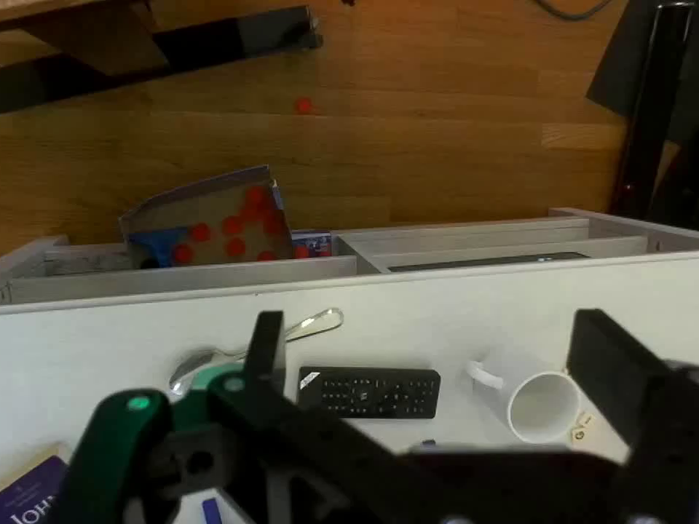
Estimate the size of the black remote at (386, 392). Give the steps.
Actual span ~ 15.8 cm
Edges: (298, 391), (437, 394)
Span in pixels = sqrt((437 - 298)**2 + (394 - 391)**2) = 139 px
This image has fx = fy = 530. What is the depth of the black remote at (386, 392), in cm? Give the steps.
Depth = focal length * actual span / span in pixels = 530 * 15.8 / 139 = 60.2 cm
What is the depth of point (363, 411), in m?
0.59
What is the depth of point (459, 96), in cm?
118.7
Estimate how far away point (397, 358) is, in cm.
60.8
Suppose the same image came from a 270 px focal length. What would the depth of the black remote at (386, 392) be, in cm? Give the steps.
Depth = focal length * actual span / span in pixels = 270 * 15.8 / 139 = 30.7 cm
